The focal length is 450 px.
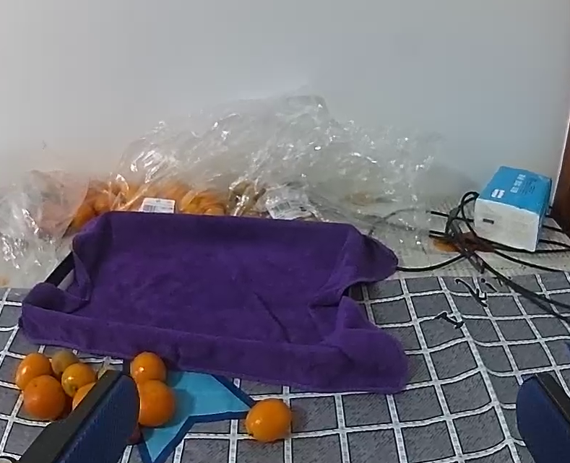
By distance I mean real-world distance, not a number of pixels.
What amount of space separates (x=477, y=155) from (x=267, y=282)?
0.395 meters

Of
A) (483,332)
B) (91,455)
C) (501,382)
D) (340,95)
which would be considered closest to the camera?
(91,455)

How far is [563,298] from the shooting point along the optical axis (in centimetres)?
42.8

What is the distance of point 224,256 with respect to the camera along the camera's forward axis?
0.524 m

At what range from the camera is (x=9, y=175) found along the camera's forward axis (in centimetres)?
69.5

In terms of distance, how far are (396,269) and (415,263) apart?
2.7cm

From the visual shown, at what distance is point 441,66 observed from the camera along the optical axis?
580 millimetres

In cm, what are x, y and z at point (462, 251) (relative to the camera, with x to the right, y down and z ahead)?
(21.6, 2.4, 51.3)

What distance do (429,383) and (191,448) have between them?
7.98 inches

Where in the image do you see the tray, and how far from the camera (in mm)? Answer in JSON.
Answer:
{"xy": [219, 291], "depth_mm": 466}

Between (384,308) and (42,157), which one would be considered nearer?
(384,308)

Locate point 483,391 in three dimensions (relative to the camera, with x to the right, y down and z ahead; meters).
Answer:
(0.161, 0.131, 0.321)

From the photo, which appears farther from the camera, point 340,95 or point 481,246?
point 340,95

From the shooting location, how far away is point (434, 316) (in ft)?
1.352

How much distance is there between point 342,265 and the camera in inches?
18.05

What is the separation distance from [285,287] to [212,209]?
0.173 metres

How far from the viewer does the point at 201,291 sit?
467 millimetres

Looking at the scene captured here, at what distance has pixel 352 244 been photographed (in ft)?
1.583
